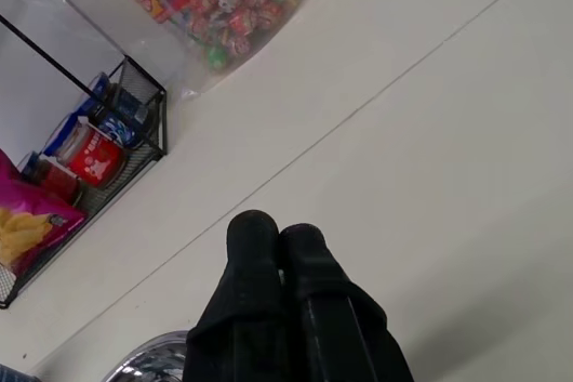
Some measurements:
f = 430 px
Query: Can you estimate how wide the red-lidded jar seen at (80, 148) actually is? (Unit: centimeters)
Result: about 5.4 cm
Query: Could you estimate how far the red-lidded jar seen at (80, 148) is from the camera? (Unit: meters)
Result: about 0.481 m
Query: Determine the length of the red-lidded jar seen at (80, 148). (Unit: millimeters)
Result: about 77 mm
